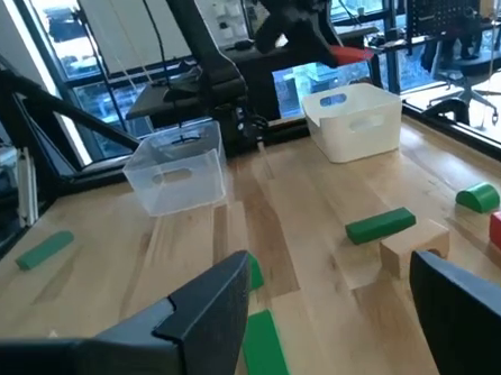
> Fingertip proximity: the small plain light-wood block at (x=424, y=237) or the small green wooden block at (x=479, y=198)? Use a full sentence.
Of the small plain light-wood block at (x=424, y=237) and the small green wooden block at (x=479, y=198), the one closer to the gripper's fingertips is the small plain light-wood block.
